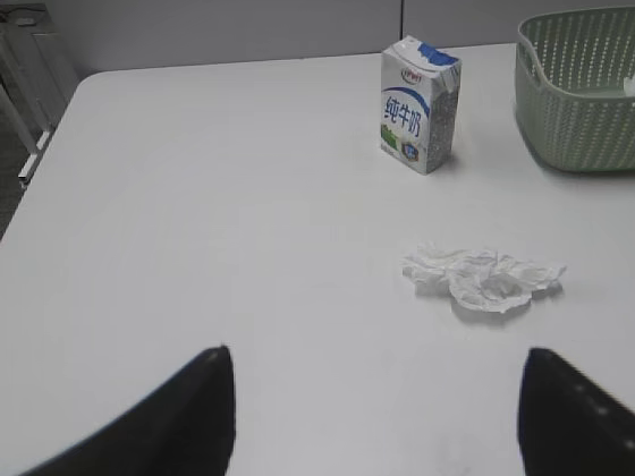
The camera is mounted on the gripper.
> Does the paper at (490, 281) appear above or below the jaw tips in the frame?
above
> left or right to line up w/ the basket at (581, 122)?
right
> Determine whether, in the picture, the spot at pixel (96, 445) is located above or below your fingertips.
below
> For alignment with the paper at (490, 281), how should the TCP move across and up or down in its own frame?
right: 3.6 inches; down: 4.2 inches
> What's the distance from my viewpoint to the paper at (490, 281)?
16.8 inches
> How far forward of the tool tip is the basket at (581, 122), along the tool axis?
14.8 inches
